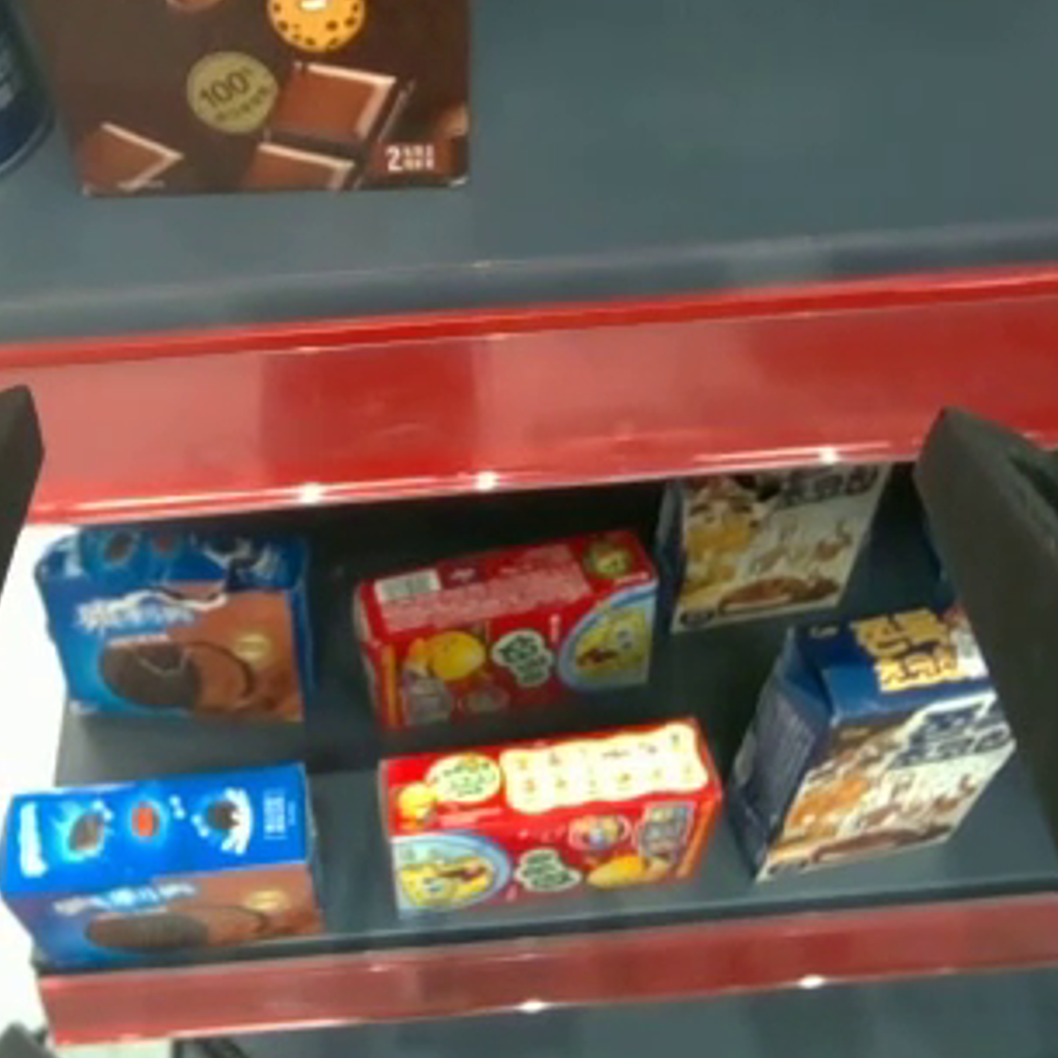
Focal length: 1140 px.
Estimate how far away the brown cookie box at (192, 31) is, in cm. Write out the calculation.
Physical span ≈ 8.9 cm
Endpoints: (32, 31), (470, 31)
Span in the image = 470 − 32 = 438 px
Distance from the camera = focal length × physical span / span in the image = 1140 × 8.9 / 438 = 23.2 cm
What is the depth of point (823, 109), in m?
0.270
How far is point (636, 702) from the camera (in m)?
0.587
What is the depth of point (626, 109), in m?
0.273
